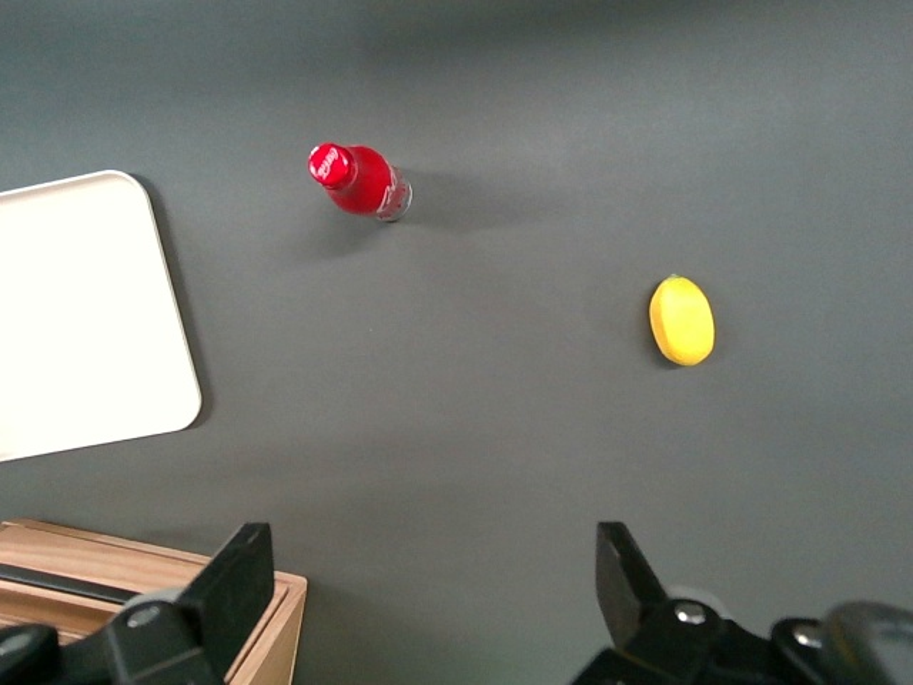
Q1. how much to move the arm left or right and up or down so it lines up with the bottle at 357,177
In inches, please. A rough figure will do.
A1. 3 inches left, 5 inches up.

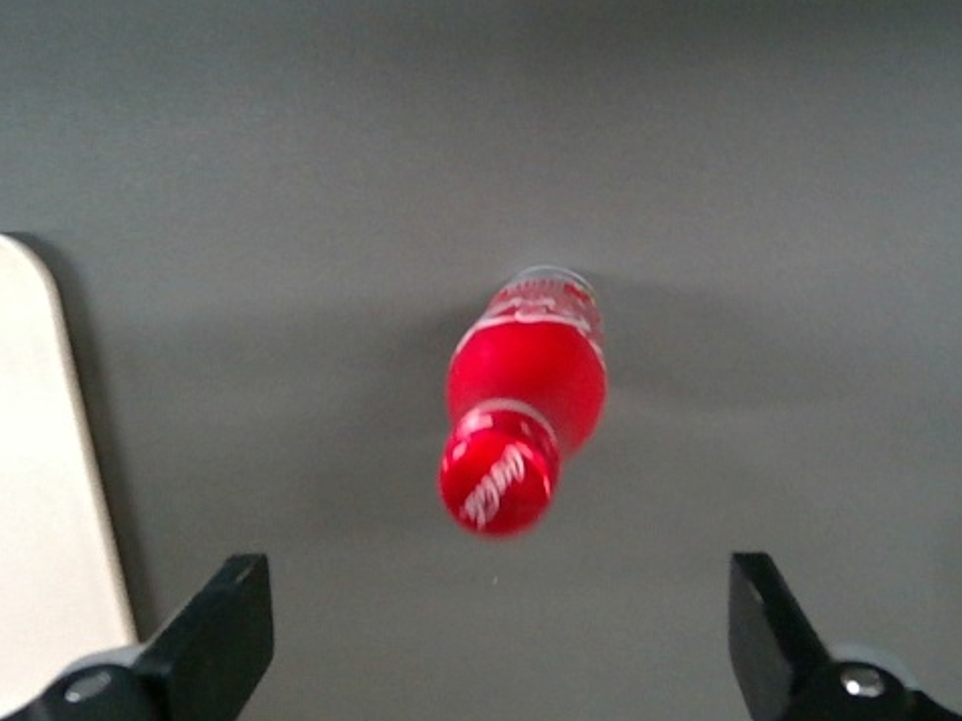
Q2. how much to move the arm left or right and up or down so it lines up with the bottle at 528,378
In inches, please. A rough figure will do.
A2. 0 inches right, 1 inch up.

